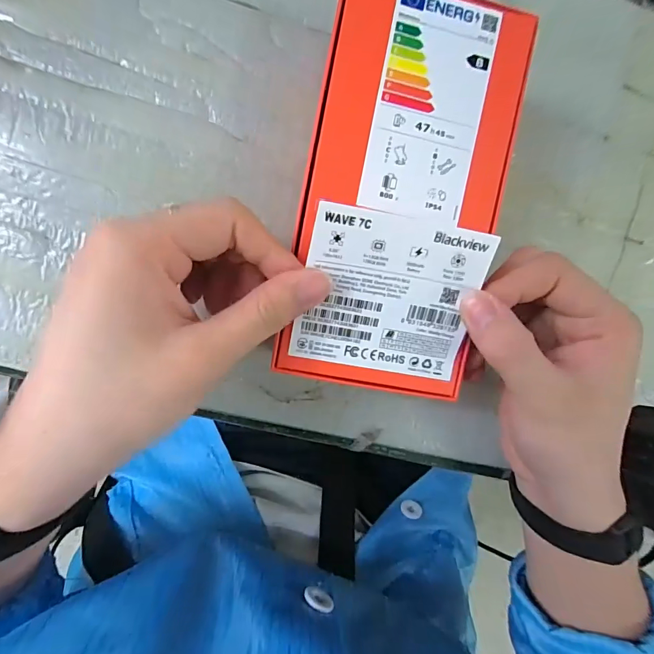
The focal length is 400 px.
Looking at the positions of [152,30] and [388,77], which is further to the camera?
[152,30]

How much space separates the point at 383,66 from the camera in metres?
0.176

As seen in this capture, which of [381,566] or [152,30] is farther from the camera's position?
[381,566]

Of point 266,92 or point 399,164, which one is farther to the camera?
point 266,92

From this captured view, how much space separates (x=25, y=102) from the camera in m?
0.212

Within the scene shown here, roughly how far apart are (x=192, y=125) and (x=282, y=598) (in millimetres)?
280

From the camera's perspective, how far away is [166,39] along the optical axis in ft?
0.716

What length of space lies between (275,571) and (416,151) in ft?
0.868

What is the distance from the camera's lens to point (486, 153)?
18.6cm

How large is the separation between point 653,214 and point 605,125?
0.065 meters

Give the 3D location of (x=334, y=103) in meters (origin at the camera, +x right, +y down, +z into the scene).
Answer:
(0.003, -0.098, 0.177)

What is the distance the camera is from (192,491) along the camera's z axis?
0.351 metres

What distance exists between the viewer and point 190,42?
220 millimetres

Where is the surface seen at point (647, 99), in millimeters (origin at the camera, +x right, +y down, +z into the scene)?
(202, -143, 255)

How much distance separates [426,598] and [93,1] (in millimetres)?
478

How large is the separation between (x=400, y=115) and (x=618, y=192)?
0.171 meters

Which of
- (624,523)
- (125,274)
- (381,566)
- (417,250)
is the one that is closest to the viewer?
(125,274)

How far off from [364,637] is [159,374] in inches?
9.37

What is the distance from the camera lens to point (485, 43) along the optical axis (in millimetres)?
181

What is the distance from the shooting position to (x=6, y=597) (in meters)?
0.203

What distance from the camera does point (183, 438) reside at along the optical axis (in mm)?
384

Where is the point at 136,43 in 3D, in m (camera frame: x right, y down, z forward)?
(-0.102, -0.152, 0.217)

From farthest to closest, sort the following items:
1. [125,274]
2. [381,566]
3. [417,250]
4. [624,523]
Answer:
[381,566], [624,523], [417,250], [125,274]
